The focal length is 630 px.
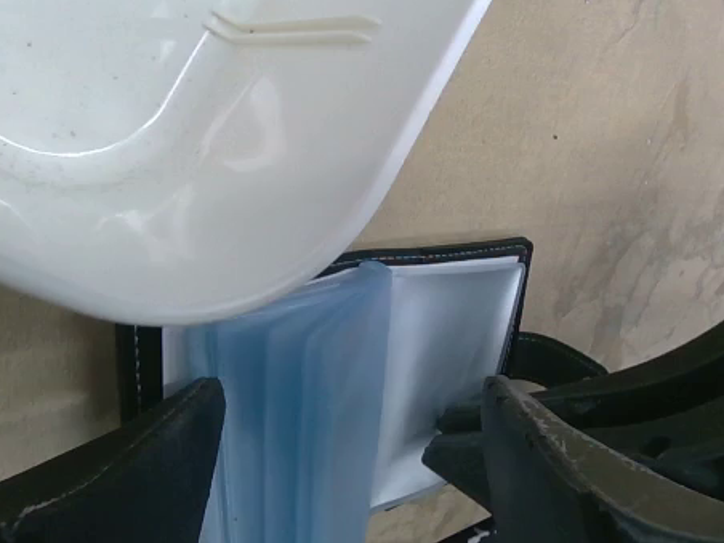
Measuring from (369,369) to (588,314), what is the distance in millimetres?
144

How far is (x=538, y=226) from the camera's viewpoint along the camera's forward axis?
0.812 feet

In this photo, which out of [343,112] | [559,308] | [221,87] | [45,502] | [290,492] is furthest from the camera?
[559,308]

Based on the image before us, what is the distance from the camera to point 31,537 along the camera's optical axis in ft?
0.21

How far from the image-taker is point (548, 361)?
25.2cm

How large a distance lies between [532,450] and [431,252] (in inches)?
4.25

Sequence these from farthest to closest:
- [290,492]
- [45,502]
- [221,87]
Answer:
[290,492] > [221,87] > [45,502]

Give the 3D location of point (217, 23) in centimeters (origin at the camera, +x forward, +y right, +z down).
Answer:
(15.0, -3.4, -5.9)

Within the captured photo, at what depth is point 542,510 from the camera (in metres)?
0.09

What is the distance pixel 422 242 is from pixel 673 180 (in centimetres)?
16.5

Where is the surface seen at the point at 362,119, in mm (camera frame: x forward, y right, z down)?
(99, 0, -24)

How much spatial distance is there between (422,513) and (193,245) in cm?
19.6

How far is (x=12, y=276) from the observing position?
0.217 ft

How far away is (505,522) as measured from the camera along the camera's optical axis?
0.392 ft

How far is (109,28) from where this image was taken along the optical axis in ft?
0.45

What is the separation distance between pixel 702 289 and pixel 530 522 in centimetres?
31.2

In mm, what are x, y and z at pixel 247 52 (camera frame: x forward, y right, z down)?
(145, -26, -50)

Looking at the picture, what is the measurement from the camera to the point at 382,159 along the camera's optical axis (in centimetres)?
9.2

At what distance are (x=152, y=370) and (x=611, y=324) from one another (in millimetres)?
230

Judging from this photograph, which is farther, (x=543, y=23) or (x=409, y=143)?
(x=543, y=23)

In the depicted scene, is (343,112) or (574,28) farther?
(574,28)

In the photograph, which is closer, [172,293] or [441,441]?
[172,293]

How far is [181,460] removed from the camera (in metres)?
0.11
